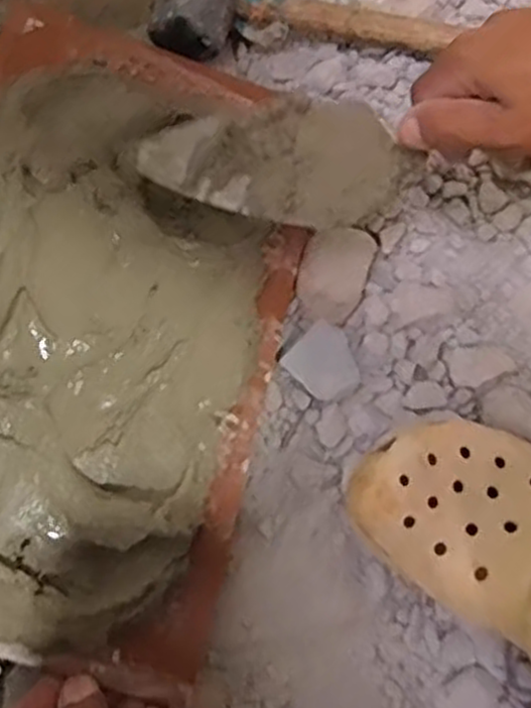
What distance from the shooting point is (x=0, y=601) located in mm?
449

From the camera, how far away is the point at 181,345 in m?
0.498

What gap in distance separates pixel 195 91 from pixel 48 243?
158mm

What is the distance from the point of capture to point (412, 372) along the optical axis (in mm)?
568

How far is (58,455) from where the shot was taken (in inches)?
18.57

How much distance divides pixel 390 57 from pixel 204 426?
319 millimetres

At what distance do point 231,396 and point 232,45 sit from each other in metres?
0.278

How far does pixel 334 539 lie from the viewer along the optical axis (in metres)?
0.548

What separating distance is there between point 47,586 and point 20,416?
3.74 inches

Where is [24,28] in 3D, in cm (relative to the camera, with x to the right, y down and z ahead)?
(-17.1, -23.0, 51.3)

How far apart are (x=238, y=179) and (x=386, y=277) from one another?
0.154 metres

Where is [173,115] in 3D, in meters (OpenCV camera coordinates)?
(-0.062, -0.161, 0.509)

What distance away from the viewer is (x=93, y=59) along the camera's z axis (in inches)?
20.18

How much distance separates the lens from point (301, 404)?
55.4 centimetres

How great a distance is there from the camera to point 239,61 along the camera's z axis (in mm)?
590

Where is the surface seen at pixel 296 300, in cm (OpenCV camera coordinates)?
(2.1, -4.0, 56.1)

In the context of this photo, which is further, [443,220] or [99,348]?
[443,220]

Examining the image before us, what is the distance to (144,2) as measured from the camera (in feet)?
1.893

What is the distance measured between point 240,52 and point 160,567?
0.378 metres
